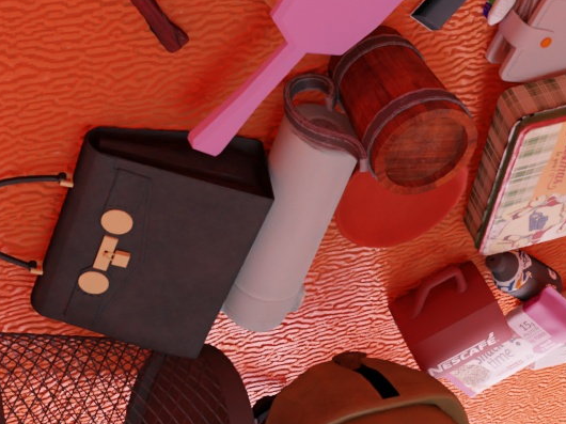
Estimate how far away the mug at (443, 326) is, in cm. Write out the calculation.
Opposite edges: (406, 343), (493, 293)
Actual span parallel to the image plane ≈ 9.9 cm
Apparent span = √((493 − 406)² + (343 − 293)²) = 100 px
Focal length ≈ 980 px
Distance = focal length × actual span / apparent span = 980 × 9.9 / 100 = 97.0 cm
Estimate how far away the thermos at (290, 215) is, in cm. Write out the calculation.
Opposite edges: (317, 146), (244, 329)
Actual span parallel to the image plane ≈ 16.0 cm
Apparent span = √((317 − 244)² + (329 − 146)²) = 197 px
Distance = focal length × actual span / apparent span = 980 × 16.0 / 197 = 79.6 cm
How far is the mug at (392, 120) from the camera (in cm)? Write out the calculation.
Opposite edges: (332, 57), (439, 185)
Actual span parallel to the image plane ≈ 12.1 cm
Apparent span = √((439 − 332)² + (185 − 57)²) = 167 px
Distance = focal length × actual span / apparent span = 980 × 12.1 / 167 = 71.0 cm
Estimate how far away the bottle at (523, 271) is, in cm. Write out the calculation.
Opposite edges: (491, 275), (559, 275)
Actual span parallel to the image plane ≈ 7.0 cm
Apparent span = 559 − 491 = 68 px
Distance = focal length × actual span / apparent span = 980 × 7.0 / 68 = 100.9 cm
